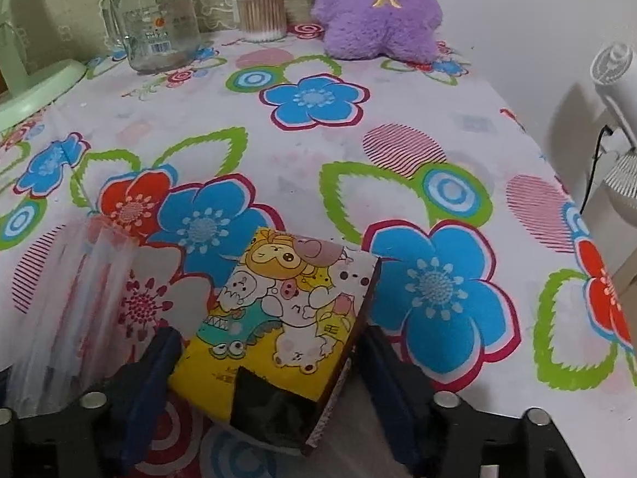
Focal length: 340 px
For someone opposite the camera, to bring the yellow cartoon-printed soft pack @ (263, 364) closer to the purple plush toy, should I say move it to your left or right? Left
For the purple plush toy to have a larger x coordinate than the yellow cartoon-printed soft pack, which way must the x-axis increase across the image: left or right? Right
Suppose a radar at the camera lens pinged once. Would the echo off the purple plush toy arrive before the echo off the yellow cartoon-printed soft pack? No
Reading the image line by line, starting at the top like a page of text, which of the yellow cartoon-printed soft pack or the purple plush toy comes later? The yellow cartoon-printed soft pack
